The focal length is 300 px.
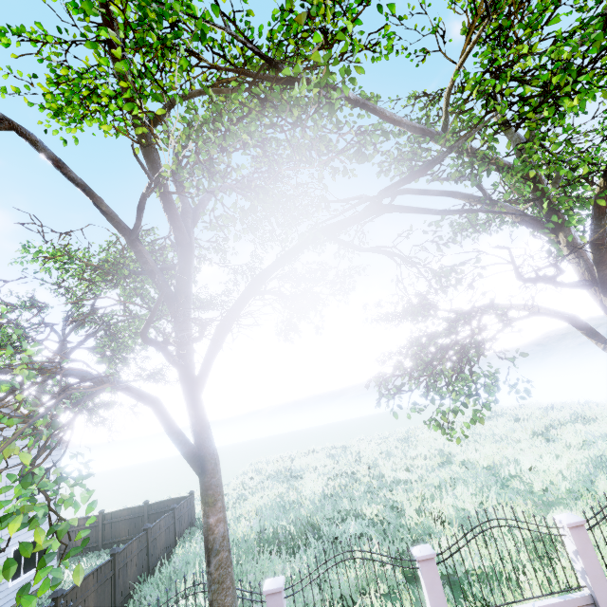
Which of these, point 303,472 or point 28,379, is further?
point 303,472

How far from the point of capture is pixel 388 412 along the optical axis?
72500 mm

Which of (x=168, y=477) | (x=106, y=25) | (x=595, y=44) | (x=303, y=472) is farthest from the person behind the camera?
(x=168, y=477)

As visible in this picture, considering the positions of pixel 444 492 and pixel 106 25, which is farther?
pixel 444 492

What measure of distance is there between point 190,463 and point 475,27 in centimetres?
1159

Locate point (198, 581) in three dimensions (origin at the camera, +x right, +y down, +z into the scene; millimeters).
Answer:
(-4190, 11128, 12133)

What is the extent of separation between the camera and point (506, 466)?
17.1 metres

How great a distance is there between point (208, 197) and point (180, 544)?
56.6 ft

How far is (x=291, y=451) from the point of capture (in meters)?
38.9

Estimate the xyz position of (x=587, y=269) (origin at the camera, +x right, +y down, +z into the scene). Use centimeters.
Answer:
(696, -82, 743)

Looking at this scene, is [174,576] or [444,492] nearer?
[174,576]

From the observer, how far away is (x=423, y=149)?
661 cm

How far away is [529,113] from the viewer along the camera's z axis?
183 inches

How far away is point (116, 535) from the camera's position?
17.8 m

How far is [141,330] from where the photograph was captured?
5754mm

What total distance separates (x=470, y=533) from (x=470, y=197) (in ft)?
38.3

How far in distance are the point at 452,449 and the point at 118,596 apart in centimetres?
2237

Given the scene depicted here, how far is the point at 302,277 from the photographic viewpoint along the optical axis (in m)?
8.77

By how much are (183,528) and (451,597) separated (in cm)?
1376

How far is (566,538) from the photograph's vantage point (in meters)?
6.61

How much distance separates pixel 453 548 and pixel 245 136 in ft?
44.2

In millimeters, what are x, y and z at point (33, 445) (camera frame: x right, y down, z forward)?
(-3140, 1650, 3531)

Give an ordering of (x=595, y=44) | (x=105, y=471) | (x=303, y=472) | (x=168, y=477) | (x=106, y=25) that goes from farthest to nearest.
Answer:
(x=105, y=471)
(x=168, y=477)
(x=303, y=472)
(x=106, y=25)
(x=595, y=44)
